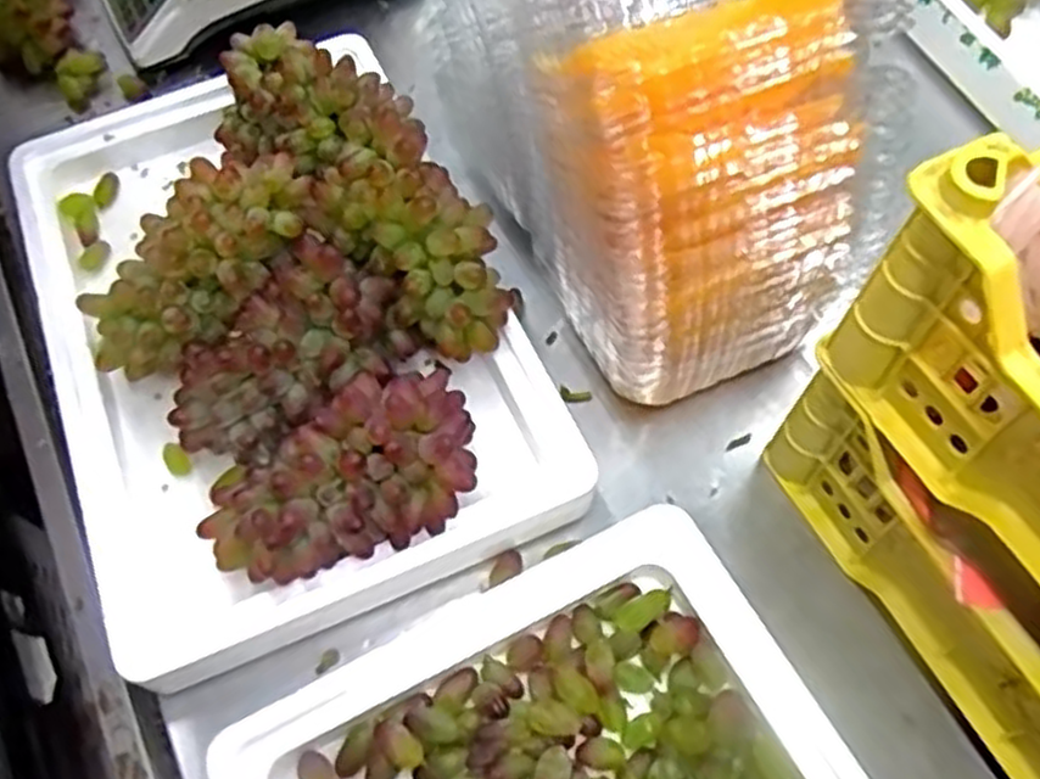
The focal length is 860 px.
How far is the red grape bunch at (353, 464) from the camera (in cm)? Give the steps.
Edge pixels: (220, 570), (462, 393)
Real size ≈ 17.4 cm
Size in pixels = √((462 - 220)² + (570 - 393)²) = 300 px
Depth = focal length · real size / size in pixels = 860 · 17.4 / 300 = 49.9 cm
